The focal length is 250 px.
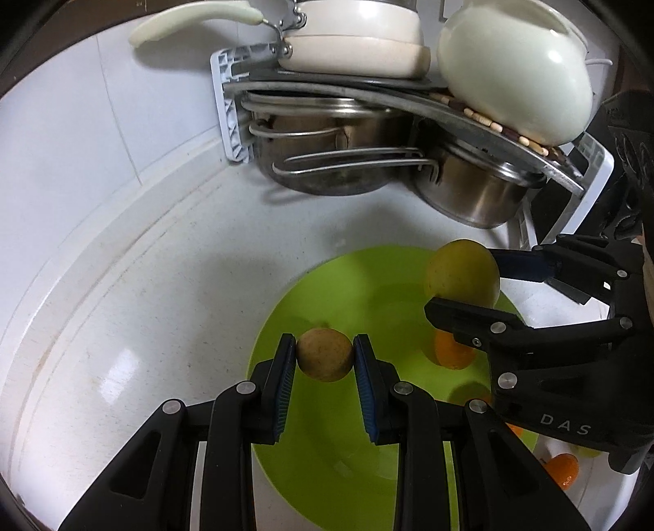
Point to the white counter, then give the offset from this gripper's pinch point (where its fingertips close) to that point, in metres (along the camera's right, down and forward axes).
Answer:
[143,286], offset (-0.173, -0.027, 0.065)

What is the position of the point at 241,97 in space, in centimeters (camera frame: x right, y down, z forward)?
(-8.7, -19.1, 20.5)

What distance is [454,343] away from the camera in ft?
0.46

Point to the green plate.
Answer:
(327,481)

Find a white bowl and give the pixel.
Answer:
(515,69)

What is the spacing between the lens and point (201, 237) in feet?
0.76

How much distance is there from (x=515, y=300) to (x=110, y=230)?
0.42 metres

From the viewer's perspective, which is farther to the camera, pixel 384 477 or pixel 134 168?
pixel 134 168

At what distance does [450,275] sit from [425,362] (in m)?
0.07

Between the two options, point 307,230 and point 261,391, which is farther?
point 307,230

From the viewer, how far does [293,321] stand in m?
0.16

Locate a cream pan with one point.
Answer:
(355,36)

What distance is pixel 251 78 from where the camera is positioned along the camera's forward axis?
191 millimetres

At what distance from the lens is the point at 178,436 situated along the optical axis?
5.1cm

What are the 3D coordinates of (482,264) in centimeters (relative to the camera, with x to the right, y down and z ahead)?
(8.4, -0.7, 11.5)

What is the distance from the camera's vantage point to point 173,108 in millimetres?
201

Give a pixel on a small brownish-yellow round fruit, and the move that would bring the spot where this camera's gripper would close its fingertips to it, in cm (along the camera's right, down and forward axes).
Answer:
(324,354), offset (0.0, -0.2, -2.8)

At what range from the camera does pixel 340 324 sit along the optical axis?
175 mm

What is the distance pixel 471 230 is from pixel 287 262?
0.21 meters

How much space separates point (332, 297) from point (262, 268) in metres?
0.07

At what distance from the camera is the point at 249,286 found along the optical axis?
0.657 ft

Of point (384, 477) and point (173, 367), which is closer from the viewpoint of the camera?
point (384, 477)

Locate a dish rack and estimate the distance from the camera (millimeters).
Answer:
(229, 110), 235 millimeters
